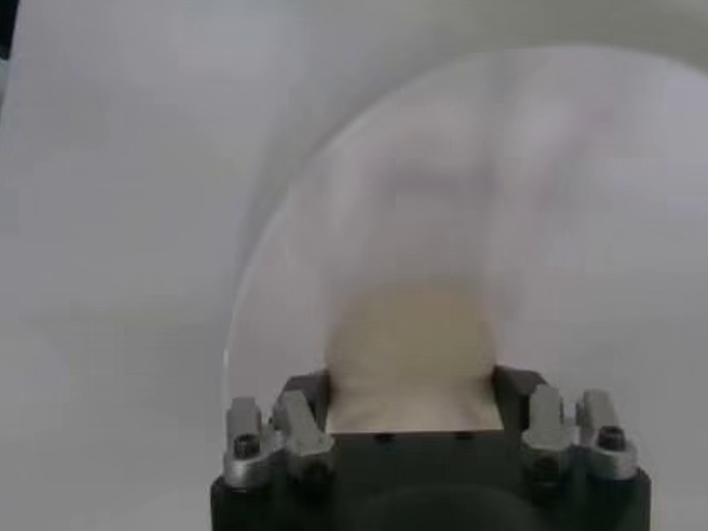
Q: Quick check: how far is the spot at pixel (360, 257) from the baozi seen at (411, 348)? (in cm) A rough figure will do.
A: Around 5 centimeters, point to point.
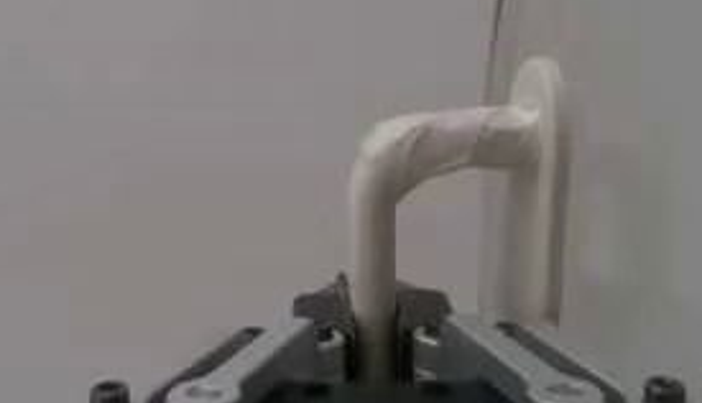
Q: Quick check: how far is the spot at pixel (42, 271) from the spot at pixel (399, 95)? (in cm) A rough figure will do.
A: Around 27 centimeters, point to point.
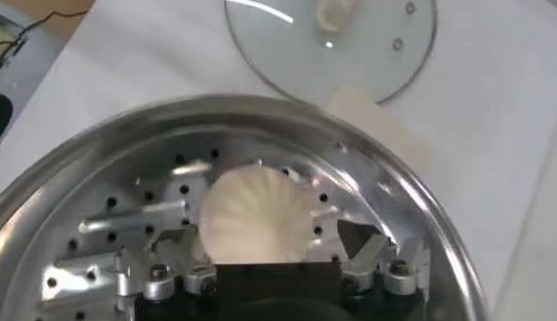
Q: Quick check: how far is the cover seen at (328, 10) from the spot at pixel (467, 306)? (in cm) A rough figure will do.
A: Around 32 centimeters, point to point.
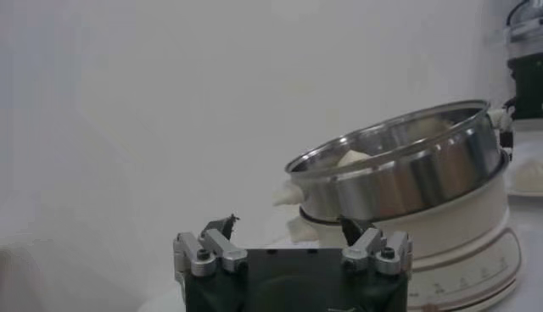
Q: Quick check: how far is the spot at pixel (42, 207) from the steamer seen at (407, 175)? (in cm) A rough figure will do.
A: Around 72 centimeters, point to point.
